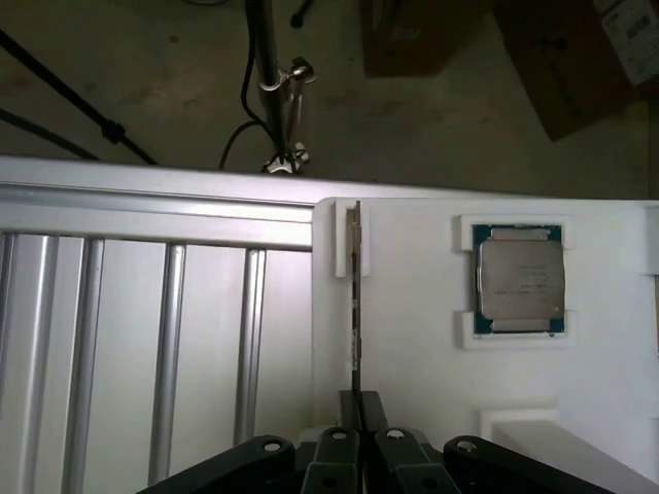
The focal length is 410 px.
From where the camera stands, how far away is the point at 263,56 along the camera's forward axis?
0.33 m

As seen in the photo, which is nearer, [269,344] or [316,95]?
[269,344]

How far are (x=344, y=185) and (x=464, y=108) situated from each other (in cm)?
104.6

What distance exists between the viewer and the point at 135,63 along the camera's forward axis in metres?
1.05

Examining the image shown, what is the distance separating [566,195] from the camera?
1113 millimetres

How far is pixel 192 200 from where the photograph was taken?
8.02 inches

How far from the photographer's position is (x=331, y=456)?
0.317 feet

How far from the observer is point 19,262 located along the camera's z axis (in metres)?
0.20

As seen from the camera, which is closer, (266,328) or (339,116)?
(266,328)

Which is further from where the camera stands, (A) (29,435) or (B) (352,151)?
(B) (352,151)

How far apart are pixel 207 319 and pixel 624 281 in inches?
8.48

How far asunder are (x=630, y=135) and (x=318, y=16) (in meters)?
0.95

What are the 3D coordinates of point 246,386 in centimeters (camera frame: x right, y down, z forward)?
(-4.1, 6.7, 20.0)

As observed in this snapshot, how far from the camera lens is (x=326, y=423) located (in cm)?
19.5

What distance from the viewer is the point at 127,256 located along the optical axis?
0.654ft

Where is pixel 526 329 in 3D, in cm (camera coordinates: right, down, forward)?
(9.5, 3.7, 19.2)

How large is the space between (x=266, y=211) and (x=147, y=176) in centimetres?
6.2

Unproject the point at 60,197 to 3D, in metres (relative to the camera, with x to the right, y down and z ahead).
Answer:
(-0.133, -0.027, 0.199)

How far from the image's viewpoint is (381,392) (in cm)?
19.6

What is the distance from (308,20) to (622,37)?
2.441ft

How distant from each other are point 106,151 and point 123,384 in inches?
39.14
